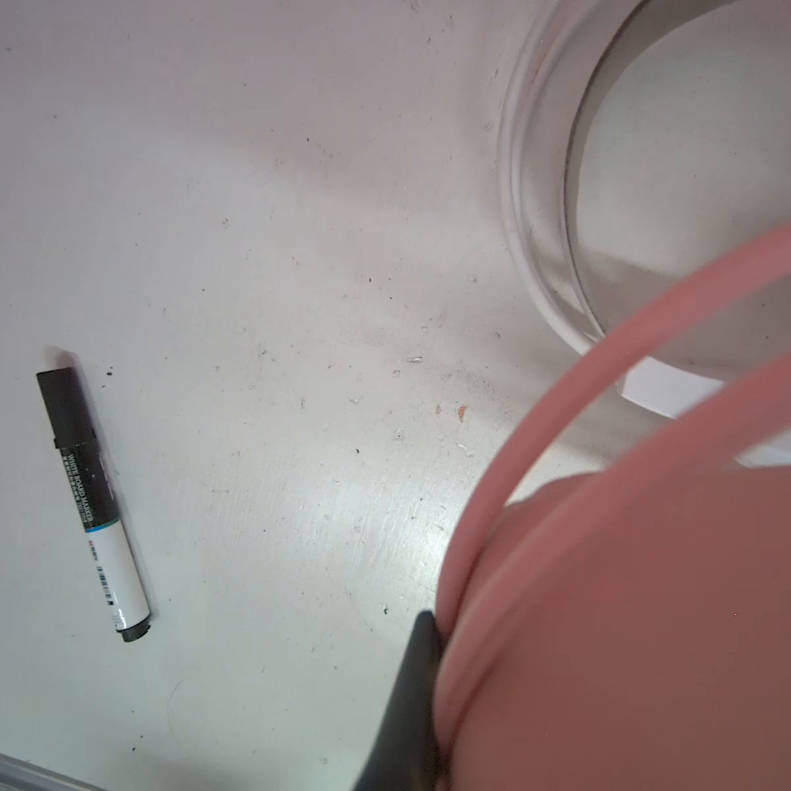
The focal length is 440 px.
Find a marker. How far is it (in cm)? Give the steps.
Location: (58, 383)
Endpoints: (54, 369), (136, 639)
Size in pixels = √((136 − 54)² + (639 − 369)²) = 282 px
Actual size ≈ 14.5 cm
Depth = focal length × actual size ÷ size in pixels = 440 × 14.5 ÷ 282 = 22.6 cm
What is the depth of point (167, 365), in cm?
23.5
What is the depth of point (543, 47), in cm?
20.2
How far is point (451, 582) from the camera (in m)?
0.082
